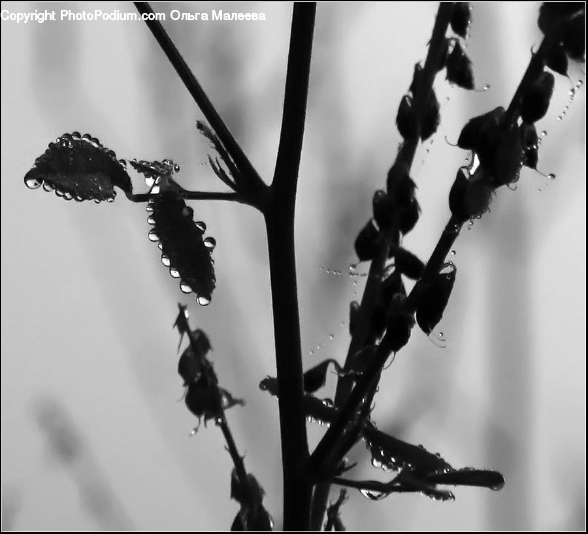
Give me the range from the camera to the plant stem at column 236, row 457. Tell me briefly.
3.8 in from the camera.
What's the distance from my viewpoint to the thin twig at column 287, row 273? Answer in a sentence.
I'd estimate 3.5 in.
how far the thin twig at column 287, row 273 from the plant stem at column 236, row 457
Tell me briefly.
Straight line: 0.8 in.
